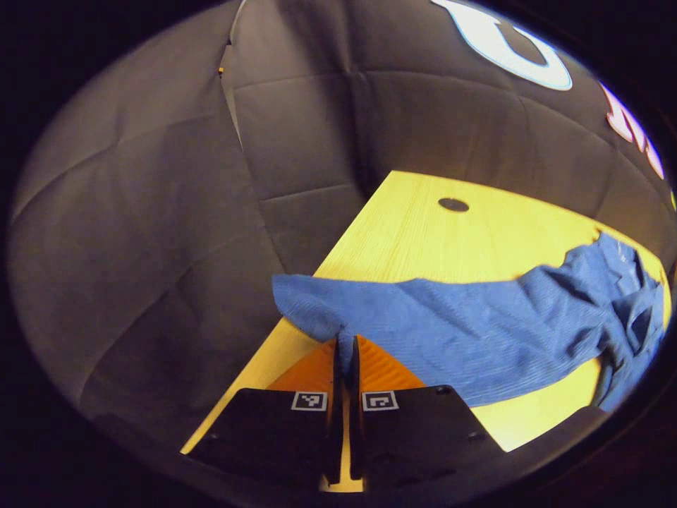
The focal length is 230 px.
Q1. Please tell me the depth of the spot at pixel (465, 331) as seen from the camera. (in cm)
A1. Estimated at 15.3 centimeters.

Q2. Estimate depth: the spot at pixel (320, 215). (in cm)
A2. Depth: 59.7 centimeters.

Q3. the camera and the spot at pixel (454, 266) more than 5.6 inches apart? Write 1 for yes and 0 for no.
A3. 1

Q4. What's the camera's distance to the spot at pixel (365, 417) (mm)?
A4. Close to 60 millimeters.

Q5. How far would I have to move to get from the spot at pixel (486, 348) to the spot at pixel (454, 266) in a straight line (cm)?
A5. That's roughly 11.4 centimeters.

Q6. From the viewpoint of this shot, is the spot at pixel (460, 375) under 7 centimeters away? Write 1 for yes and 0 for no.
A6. 0

